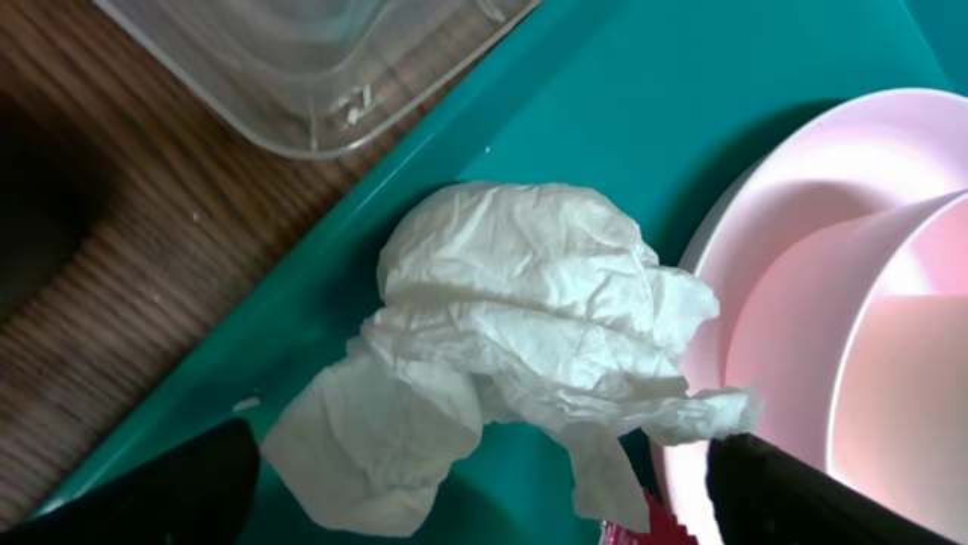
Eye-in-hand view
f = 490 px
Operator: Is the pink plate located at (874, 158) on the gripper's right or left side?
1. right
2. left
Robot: 1. right
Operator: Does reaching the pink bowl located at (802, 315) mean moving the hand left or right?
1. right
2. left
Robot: 1. right
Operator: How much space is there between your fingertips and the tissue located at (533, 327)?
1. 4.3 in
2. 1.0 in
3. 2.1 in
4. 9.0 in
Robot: 2. 1.0 in
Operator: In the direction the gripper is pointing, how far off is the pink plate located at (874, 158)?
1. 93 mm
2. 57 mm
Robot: 1. 93 mm
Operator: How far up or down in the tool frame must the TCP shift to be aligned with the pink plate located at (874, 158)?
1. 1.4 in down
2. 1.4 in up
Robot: 2. 1.4 in up
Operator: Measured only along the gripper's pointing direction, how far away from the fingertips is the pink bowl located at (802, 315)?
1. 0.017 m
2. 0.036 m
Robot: 2. 0.036 m
